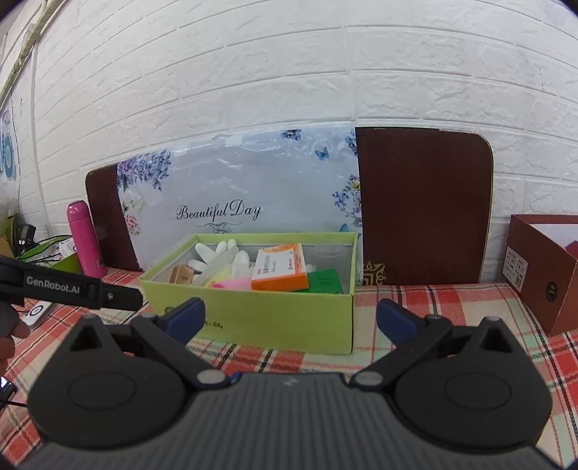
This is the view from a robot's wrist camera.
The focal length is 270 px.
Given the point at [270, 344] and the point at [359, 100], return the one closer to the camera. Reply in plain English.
Of the point at [270, 344] and the point at [359, 100], the shallower in depth is the point at [270, 344].
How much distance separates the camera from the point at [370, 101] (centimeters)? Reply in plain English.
The depth of the point at [370, 101] is 34.8 cm.
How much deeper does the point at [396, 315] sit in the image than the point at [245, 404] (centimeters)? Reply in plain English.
With the point at [245, 404] set to zero depth, the point at [396, 315] sits at 5.7 cm.
